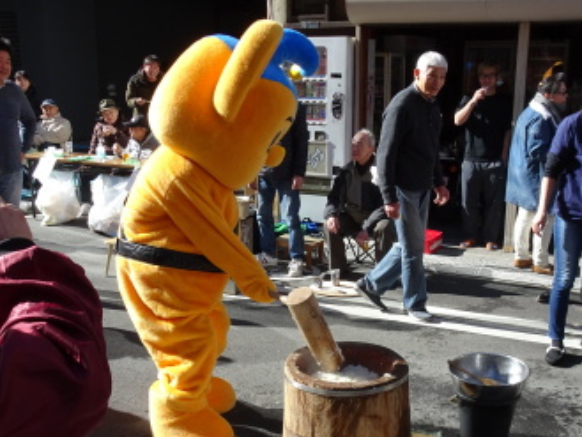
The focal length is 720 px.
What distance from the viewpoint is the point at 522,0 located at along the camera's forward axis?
26.0 ft

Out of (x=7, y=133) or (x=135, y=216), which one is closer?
(x=135, y=216)

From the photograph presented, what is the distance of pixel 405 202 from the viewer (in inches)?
233

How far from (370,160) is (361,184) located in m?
0.28

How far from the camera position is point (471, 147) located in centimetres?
867

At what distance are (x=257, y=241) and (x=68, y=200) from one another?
3.22 metres

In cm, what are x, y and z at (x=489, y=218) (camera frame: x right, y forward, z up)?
(237, 860, 0)

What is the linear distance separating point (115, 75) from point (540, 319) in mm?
13868

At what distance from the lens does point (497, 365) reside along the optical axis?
404 centimetres

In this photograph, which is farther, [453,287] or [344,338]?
[453,287]

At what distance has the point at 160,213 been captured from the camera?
3.69 metres

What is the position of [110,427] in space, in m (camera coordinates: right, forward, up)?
(-1.08, 4.28, -1.25)

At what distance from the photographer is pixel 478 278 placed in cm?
740

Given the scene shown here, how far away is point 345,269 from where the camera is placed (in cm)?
745

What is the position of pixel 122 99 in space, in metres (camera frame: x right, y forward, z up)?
(-4.12, 17.93, 2.90)

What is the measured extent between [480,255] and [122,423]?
506 cm

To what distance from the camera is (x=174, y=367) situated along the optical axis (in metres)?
3.82

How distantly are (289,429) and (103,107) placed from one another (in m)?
8.82

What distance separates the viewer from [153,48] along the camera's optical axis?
18.8m

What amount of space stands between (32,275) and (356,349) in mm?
2481

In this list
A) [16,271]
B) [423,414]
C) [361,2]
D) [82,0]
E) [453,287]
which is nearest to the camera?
[16,271]

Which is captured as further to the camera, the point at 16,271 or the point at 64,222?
the point at 64,222

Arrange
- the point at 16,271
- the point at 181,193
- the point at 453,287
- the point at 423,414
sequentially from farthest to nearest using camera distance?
1. the point at 453,287
2. the point at 423,414
3. the point at 181,193
4. the point at 16,271
